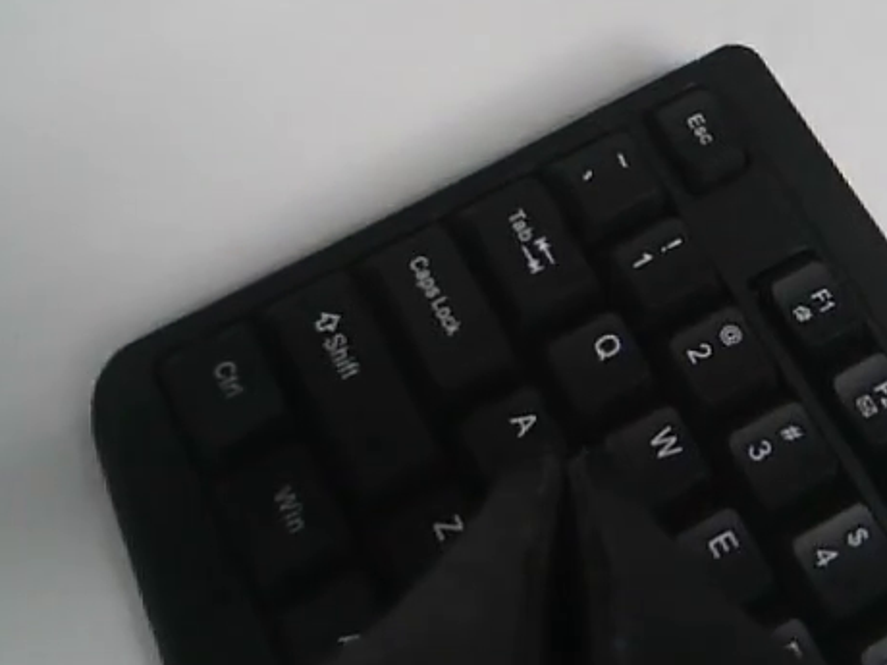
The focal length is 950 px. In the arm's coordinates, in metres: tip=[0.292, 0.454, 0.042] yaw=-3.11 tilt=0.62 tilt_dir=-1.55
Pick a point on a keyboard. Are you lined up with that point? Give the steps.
Keyboard: at (664, 290)
Going straight down, the gripper lands at: (550, 568)
Offset right in the image ≈ 0.018 m
Offset up in the image ≈ 0.046 m
Image right, in the arm's axes = (cos(yaw), sin(yaw)) = (cos(-3.11), sin(-3.11)) = (-1.000, -0.032)
Image up, in the arm's axes = (-sin(yaw), cos(yaw)) = (0.032, -1.000)
Move = offset right * image right + offset up * image up = 0.018 * (-1.000, -0.032) + 0.046 * (0.032, -1.000) = (-0.017, -0.047) m
Goal = tip + move = (0.292, 0.454) + (-0.017, -0.047) = (0.275, 0.407) m
Length of the move = sqrt((-0.017)^2 + (-0.047)^2) = 0.050 m
Lined up (within 0.02 m)? 0.050 >= 0.02, so no
